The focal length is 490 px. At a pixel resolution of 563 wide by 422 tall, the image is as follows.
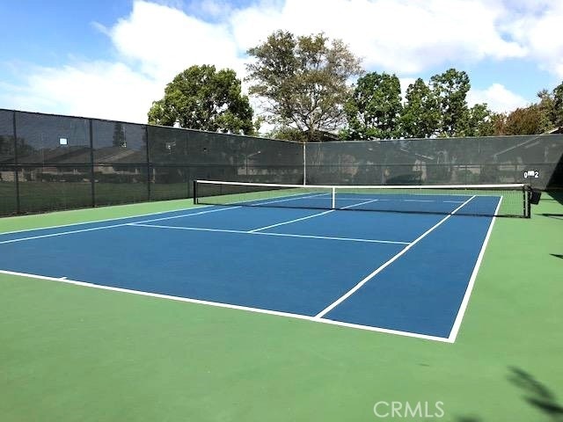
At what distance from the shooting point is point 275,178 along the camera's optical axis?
25922mm

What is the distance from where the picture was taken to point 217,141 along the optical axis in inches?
844

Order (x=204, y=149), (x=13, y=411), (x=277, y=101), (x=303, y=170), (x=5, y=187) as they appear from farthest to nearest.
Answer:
(x=277, y=101), (x=303, y=170), (x=204, y=149), (x=5, y=187), (x=13, y=411)

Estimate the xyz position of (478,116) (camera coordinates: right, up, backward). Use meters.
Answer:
(14.32, 6.89, -35.53)

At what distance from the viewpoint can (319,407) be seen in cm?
285

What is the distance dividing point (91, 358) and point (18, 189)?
11.3 metres

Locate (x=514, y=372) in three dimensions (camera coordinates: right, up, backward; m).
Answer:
(1.57, -1.09, -3.30)

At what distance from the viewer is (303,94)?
37.6 m

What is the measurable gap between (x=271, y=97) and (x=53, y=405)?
37615 mm

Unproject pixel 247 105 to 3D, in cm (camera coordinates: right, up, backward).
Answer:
(-277, 860, -3991)

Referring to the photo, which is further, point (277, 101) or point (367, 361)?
point (277, 101)

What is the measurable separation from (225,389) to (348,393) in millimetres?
771

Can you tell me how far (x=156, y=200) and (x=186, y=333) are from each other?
14.7 meters

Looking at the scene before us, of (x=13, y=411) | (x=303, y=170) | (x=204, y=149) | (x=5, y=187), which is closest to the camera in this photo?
(x=13, y=411)

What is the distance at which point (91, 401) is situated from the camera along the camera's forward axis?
9.61ft

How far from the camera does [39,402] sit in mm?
2920

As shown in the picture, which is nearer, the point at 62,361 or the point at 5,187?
the point at 62,361

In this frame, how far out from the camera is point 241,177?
75.5 feet

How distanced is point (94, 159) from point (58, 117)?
1.76m

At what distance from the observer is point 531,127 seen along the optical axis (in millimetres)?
46969

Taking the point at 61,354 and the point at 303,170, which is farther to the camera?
the point at 303,170

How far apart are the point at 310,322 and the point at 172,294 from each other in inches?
67.0

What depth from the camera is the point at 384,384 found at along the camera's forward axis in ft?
10.3
